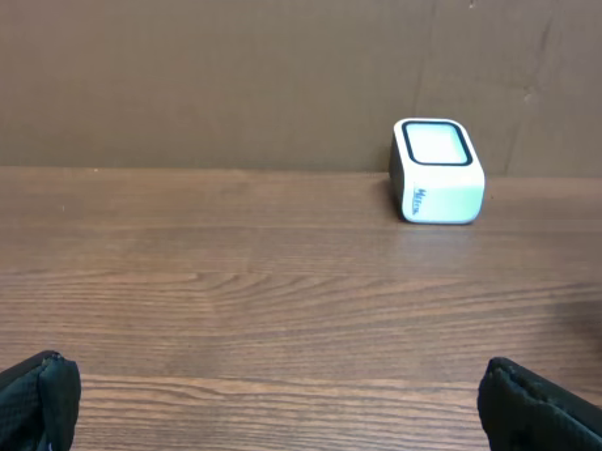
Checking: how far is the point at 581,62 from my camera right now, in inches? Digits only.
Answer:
22.3
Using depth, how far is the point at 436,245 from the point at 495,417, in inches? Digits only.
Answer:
15.3
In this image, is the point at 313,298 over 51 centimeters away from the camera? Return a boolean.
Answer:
false
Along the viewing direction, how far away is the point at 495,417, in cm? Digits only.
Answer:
9.3
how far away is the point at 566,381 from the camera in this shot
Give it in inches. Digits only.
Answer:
12.4
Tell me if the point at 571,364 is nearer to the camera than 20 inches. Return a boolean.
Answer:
true
